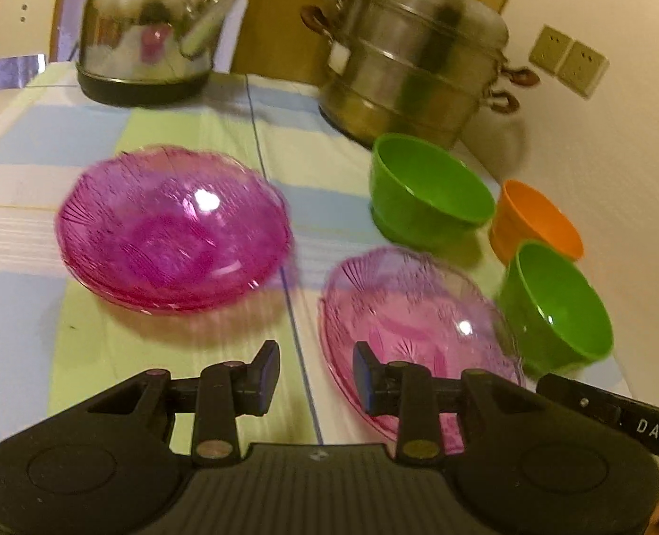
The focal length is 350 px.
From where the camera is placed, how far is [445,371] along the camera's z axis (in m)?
0.28

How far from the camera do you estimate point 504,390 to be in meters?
0.08

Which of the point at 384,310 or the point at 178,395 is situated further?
the point at 384,310

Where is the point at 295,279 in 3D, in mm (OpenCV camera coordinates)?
(-29, 10, 303)

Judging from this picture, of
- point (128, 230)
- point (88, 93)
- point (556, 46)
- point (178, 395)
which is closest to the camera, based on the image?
point (178, 395)

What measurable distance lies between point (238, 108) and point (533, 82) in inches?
18.39

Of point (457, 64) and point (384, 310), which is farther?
point (457, 64)

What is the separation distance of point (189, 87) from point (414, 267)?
40.3 centimetres

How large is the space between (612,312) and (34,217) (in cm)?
73.3

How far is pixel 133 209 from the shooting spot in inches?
10.62

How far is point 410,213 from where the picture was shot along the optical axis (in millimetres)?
329

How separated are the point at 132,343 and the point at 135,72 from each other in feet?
1.22

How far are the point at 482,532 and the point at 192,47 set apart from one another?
1.669 ft

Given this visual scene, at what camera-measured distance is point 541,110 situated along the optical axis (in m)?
0.53

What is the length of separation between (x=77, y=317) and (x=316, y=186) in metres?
0.29

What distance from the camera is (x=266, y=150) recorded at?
0.43m

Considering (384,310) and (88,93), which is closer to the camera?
(384,310)

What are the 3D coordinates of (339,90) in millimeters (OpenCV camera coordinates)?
(17, -264, 482)

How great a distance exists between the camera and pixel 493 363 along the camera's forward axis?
0.28m

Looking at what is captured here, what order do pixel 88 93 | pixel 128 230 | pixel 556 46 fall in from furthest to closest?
pixel 556 46 → pixel 88 93 → pixel 128 230

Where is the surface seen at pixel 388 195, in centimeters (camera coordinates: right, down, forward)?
(5.7, -7.0, 33.5)

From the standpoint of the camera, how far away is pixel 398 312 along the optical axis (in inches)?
12.11

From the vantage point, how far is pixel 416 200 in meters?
0.31
